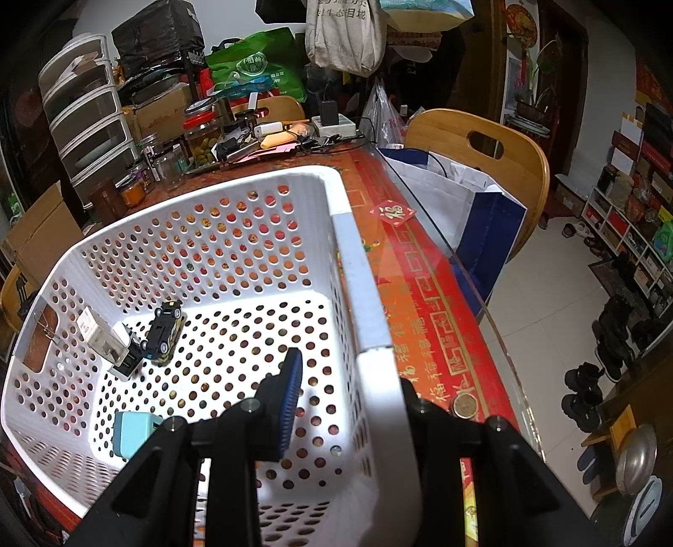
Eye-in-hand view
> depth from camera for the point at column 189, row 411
17.5 centimetres
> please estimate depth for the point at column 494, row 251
44.4 centimetres
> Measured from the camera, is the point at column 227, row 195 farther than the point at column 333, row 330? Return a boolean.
false
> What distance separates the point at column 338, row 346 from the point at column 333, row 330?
1.7 centimetres
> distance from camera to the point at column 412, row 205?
35.4 centimetres
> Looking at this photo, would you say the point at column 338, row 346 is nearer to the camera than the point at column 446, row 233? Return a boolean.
true
